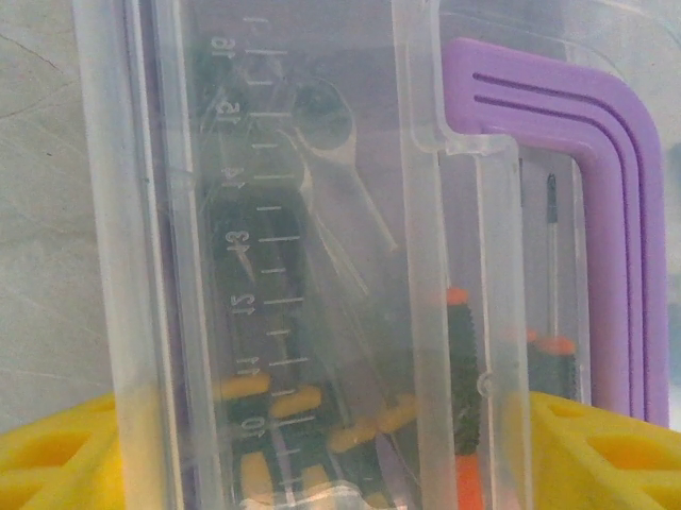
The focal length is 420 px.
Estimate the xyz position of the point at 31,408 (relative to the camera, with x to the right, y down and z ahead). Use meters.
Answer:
(-0.113, 0.057, 0.154)

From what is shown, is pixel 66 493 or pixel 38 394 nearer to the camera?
pixel 66 493

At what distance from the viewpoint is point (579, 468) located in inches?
2.65

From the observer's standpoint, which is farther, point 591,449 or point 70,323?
point 70,323

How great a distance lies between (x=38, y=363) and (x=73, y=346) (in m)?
0.01

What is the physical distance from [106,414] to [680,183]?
30.9cm

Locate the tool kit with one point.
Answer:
(318,214)

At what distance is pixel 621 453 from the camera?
0.209 feet

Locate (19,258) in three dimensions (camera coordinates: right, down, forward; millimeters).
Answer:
(-116, 1, 152)

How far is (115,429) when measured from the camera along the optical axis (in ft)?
0.24

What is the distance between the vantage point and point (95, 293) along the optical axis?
163 millimetres

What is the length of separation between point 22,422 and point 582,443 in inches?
7.12

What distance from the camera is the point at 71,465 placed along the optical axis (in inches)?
2.44

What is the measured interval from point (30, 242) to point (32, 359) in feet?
0.14

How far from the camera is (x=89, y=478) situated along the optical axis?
0.214ft

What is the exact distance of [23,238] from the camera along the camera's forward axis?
0.15 metres

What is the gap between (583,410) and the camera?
0.260 feet
